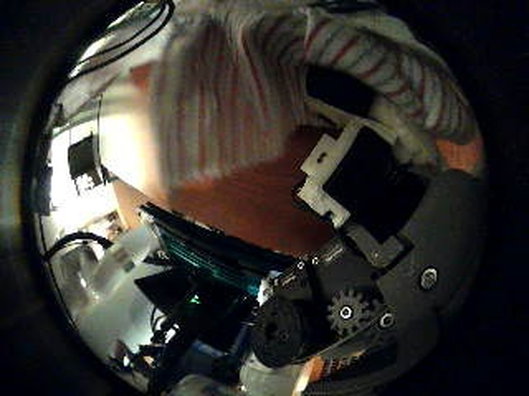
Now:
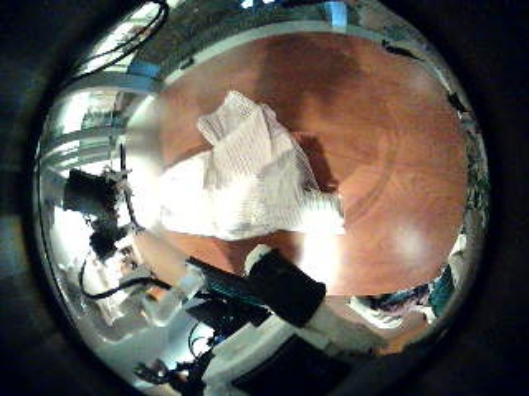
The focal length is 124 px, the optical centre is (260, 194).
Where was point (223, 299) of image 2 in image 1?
[187, 269]
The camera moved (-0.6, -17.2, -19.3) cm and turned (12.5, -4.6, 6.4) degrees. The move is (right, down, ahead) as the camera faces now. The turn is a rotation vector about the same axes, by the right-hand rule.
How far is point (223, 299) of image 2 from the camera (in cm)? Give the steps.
Match in image 1: (187, 269)
Lens distortion: too large to triangulate
Depth by eye ≈ 49.2 cm
